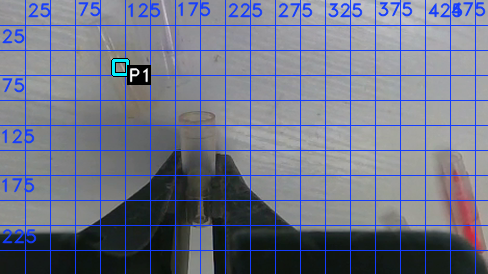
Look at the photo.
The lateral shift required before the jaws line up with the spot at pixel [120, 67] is 2.7 centimeters left.
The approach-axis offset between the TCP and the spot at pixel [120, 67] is 1.6 centimeters.
